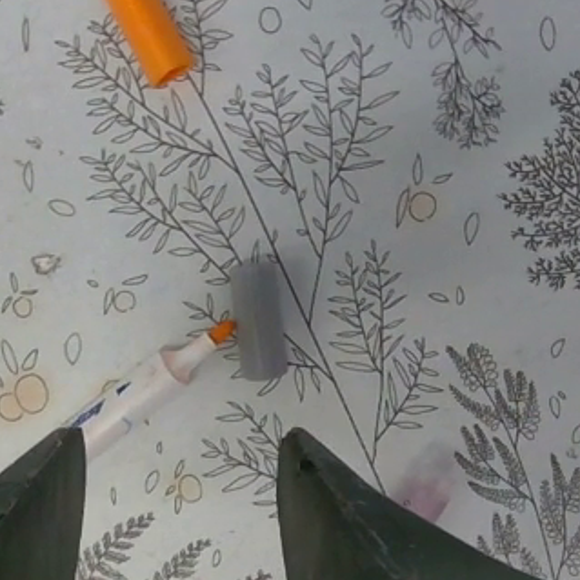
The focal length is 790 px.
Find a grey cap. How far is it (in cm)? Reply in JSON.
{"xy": [257, 319], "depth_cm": 20.9}
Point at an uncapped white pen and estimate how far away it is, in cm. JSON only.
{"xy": [150, 386], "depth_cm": 21.8}
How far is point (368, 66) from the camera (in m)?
0.201
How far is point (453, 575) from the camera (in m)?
0.079
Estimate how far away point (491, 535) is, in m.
0.219
